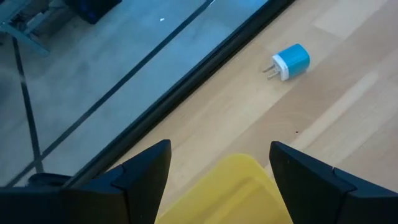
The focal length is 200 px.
Measured from the camera, the blue-and-white plug located at (290,60) is 9.2 in away.
I need to move sideways to line up with the blue-and-white plug located at (290,60), and the move is 3.7 in right.
In the gripper's own frame, the blue-and-white plug located at (290,60)'s up/down displacement from the approach line is 1.3 in up.
